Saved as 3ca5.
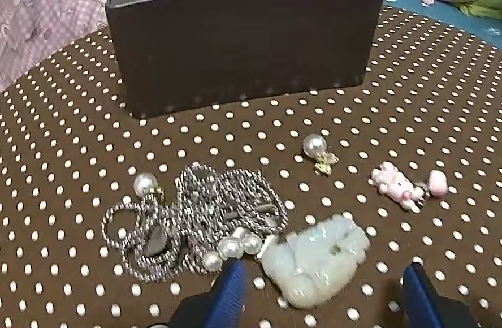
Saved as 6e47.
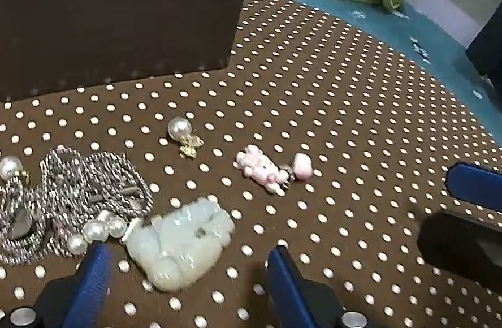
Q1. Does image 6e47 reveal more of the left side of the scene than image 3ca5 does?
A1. No

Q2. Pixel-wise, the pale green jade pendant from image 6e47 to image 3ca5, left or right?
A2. Right

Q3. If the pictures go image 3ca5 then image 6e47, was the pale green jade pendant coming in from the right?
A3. Yes

